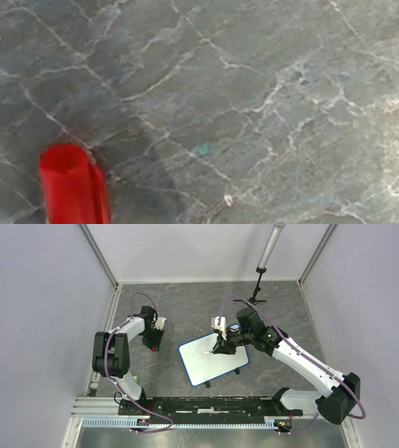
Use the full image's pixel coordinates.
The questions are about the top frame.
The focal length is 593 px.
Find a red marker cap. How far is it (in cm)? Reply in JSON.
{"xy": [77, 217], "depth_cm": 13.9}
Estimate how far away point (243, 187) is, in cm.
14.8
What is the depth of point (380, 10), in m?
0.12
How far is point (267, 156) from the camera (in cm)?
14.1
